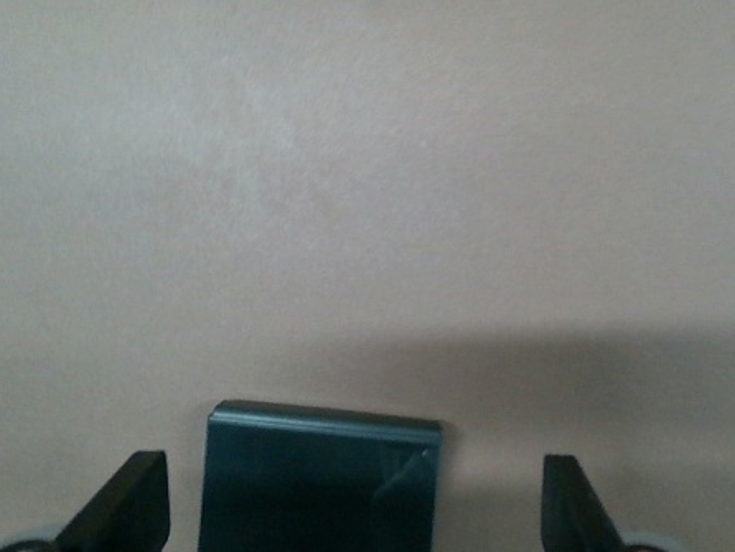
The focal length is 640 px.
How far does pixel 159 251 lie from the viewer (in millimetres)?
218

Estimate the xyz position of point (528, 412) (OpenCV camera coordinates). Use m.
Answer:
(0.052, 0.044, 0.207)

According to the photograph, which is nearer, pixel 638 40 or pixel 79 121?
pixel 638 40

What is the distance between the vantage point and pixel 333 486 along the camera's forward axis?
201 mm

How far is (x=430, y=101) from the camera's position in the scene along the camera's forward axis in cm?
20.7

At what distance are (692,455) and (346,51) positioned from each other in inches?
6.82

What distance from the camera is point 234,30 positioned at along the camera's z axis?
8.36 inches

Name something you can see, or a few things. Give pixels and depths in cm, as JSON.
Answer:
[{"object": "black phone", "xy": [320, 526], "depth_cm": 20.2}]

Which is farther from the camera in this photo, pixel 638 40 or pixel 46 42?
pixel 46 42

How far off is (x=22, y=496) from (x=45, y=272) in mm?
76

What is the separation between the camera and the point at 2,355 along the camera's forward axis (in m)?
0.225

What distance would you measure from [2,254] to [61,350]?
0.039m

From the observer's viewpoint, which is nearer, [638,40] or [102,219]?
[638,40]

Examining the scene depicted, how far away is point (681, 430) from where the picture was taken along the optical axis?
20.2 centimetres

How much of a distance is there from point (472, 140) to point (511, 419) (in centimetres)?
9.2

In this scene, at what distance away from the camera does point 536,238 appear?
0.672ft

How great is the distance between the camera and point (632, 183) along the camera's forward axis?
20.1 cm

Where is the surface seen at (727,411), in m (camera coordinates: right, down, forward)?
(0.116, 0.044, 0.200)
